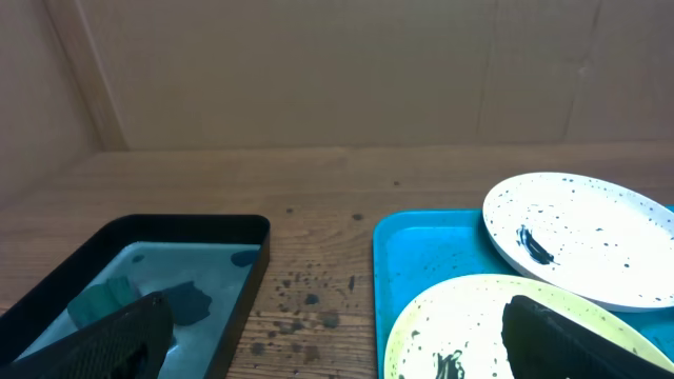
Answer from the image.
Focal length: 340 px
**If a pan meant to centre the speckled white plate @ (600, 226) went the wrong way, which edge of the view would the speckled white plate @ (600, 226) drift toward, left or right?
[A] right
[B] left**
A

**Of right or left, which half of the picture contains the part of the speckled white plate @ (600, 226)?
[A] right
[B] left**
A

